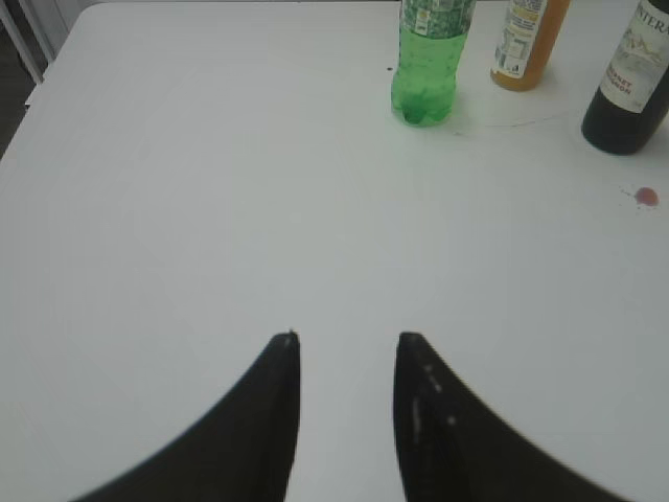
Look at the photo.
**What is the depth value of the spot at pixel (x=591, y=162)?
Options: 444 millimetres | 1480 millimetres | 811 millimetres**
444 millimetres

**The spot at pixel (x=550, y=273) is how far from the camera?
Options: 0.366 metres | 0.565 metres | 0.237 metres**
0.366 metres

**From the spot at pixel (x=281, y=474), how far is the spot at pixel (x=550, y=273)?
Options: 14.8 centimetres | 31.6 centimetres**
31.6 centimetres

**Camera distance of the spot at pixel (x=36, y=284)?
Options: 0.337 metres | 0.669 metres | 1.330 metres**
0.337 metres

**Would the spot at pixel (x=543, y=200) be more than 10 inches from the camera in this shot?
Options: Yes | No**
Yes

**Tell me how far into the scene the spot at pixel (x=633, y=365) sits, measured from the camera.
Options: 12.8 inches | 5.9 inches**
12.8 inches

